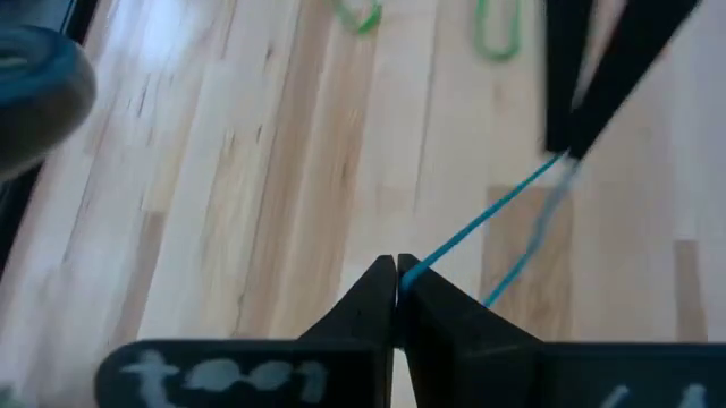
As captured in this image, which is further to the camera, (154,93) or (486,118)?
(154,93)

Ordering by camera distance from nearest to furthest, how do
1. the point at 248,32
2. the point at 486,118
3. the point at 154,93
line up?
1. the point at 486,118
2. the point at 248,32
3. the point at 154,93

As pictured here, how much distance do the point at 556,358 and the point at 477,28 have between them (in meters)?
0.26

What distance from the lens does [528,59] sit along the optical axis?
0.752 ft

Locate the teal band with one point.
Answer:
(427, 263)

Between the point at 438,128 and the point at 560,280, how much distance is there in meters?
0.12

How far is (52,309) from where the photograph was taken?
347 mm

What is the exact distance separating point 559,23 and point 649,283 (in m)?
0.16

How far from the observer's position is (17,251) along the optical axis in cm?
39.4

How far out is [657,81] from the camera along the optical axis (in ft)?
0.65

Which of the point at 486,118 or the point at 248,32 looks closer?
the point at 486,118

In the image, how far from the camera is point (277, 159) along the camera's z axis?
287mm

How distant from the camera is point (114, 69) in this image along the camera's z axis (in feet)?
1.35

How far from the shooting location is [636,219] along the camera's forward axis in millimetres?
186

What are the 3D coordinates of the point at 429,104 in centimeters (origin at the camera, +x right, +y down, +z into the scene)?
(4.3, -7.0, 24.8)

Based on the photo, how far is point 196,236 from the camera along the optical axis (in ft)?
0.98

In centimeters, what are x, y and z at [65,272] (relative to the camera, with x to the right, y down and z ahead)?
(-29.3, 6.3, 35.5)

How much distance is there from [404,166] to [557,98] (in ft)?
0.53
